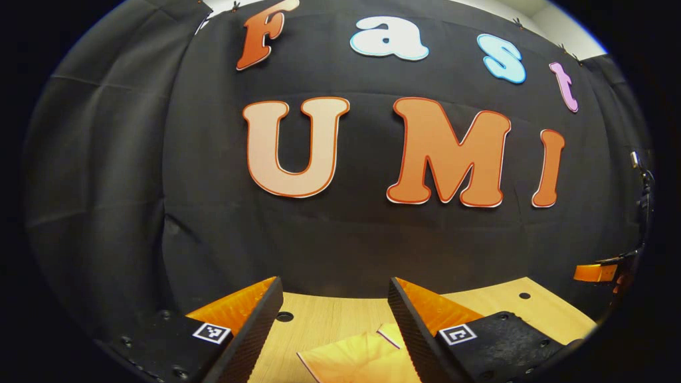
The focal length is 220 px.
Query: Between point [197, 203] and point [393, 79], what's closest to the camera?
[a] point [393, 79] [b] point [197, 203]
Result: a
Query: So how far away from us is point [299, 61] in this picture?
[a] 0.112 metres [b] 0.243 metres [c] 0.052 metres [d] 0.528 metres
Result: d
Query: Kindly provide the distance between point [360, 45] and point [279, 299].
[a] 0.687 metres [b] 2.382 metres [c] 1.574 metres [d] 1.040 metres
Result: a
